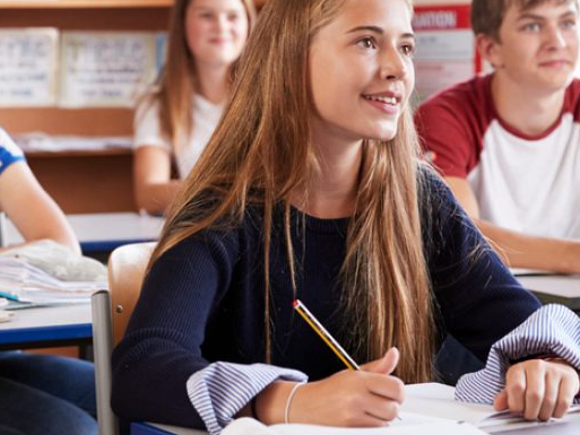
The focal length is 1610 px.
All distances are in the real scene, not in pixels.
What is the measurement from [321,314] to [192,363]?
314mm

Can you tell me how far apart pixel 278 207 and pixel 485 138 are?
1.58 meters

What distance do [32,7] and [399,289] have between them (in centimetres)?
350

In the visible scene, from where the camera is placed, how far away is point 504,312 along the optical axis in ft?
7.16

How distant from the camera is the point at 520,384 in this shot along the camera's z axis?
72.7 inches

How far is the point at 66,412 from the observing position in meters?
2.77

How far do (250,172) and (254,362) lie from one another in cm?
25

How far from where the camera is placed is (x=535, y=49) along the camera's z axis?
358 cm

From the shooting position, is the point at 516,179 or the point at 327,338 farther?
the point at 516,179

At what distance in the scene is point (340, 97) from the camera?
7.03ft

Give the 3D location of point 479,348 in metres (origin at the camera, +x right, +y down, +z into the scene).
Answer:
(0.26, 0.18, 2.22)

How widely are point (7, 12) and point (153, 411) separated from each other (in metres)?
3.81

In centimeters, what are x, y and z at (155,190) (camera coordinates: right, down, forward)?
(-37, -7, 442)

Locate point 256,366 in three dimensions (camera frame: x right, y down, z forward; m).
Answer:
(-0.04, 0.17, 1.83)

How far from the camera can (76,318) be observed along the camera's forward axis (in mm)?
2639

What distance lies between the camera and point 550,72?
11.7 feet

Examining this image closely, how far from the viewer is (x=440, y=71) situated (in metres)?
4.95

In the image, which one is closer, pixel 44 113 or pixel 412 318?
pixel 412 318

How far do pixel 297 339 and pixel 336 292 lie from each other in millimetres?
86

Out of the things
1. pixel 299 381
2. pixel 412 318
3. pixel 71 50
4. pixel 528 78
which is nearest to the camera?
pixel 299 381

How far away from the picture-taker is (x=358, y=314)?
2.14m

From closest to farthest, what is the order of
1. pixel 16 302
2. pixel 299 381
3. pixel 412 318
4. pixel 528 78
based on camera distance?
pixel 299 381
pixel 412 318
pixel 16 302
pixel 528 78

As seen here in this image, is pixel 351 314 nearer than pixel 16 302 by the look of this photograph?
Yes
